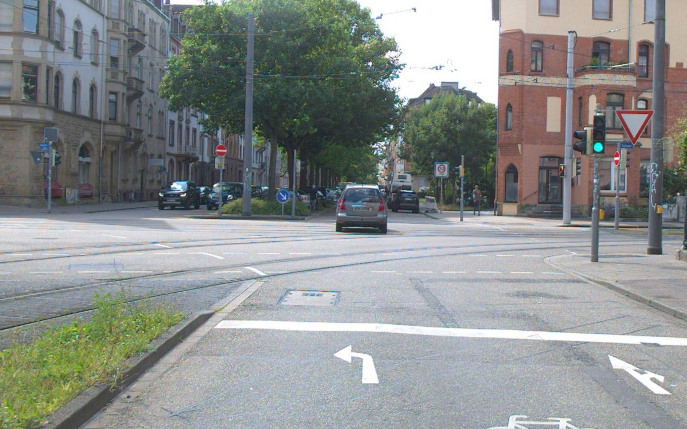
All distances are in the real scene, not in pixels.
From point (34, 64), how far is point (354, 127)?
2133 centimetres

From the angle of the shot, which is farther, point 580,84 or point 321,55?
point 580,84

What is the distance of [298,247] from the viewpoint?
19.7 m

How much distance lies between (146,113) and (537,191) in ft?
115

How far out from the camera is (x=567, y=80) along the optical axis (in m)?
40.9

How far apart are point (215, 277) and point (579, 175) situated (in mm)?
39648

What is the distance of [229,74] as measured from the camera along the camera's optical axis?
4296 centimetres

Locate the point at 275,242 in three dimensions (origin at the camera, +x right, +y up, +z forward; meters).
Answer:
(-1.78, -0.70, 21.61)

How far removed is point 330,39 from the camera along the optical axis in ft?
148

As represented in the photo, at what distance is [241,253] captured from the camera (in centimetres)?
1785

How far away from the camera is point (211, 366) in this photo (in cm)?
690

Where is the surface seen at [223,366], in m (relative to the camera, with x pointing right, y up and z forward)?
(-0.99, -1.20, 6.87)

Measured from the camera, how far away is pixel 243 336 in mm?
8246

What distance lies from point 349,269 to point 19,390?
9.77 meters

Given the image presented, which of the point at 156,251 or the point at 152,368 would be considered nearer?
the point at 152,368

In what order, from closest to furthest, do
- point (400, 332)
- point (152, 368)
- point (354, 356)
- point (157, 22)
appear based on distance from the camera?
point (152, 368) → point (354, 356) → point (400, 332) → point (157, 22)

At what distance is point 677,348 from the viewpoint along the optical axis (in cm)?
825

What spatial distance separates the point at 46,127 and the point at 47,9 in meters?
6.26

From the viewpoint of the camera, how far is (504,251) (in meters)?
20.4

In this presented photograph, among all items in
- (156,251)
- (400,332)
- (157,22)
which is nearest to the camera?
(400,332)

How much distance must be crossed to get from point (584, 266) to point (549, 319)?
7.58 m

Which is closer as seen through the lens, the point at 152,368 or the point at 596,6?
the point at 152,368

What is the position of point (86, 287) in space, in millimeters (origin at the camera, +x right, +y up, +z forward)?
(-3632, -978, 11818)
